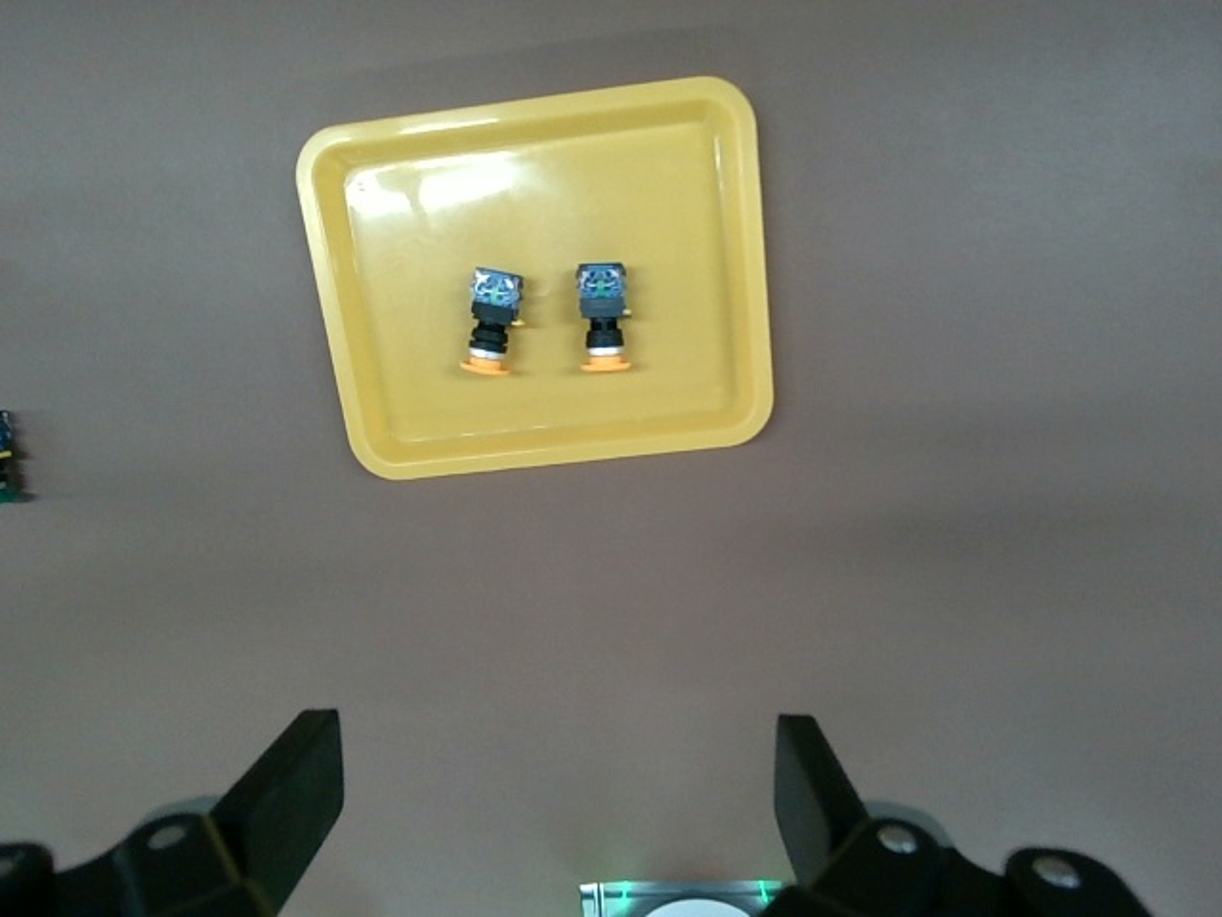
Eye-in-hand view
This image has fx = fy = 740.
The width of the yellow tray at (688, 190) is 33.3 cm.
The estimated depth of the yellow tray at (688, 190) from the camera is 55.3 cm.
